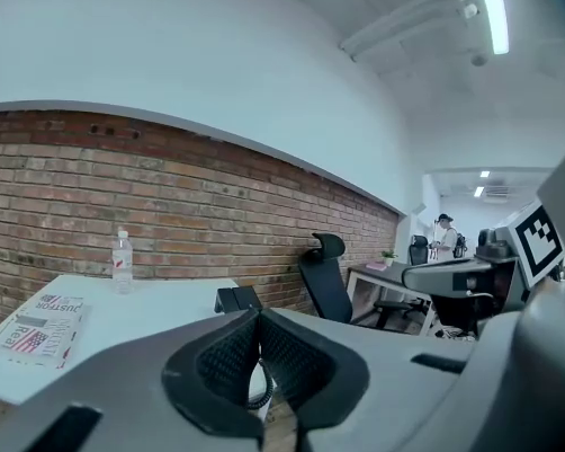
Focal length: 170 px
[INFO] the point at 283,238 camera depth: 104 cm
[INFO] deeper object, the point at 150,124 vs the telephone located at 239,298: The point at 150,124
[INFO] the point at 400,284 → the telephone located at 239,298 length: 126 cm
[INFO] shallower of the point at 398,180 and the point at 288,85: The point at 288,85
